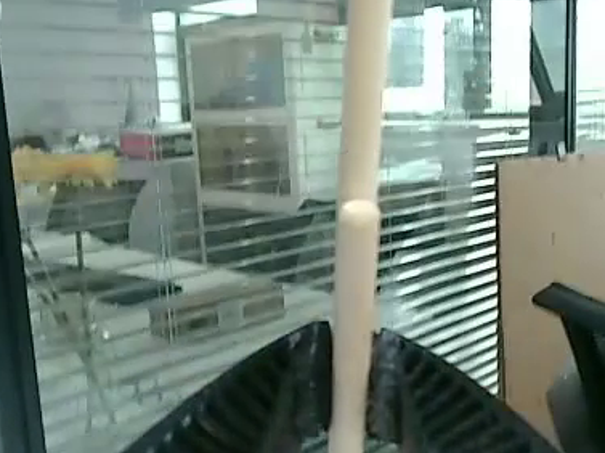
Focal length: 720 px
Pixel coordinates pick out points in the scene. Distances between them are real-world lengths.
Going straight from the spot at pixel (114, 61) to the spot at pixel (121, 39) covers 2.2 cm.
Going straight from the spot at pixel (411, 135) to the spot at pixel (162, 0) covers 35.3 cm.
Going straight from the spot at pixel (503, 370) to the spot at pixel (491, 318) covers 7.7 cm.
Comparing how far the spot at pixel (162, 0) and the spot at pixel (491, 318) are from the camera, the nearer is the spot at pixel (162, 0).
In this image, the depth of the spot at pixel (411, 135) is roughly 92.3 cm.
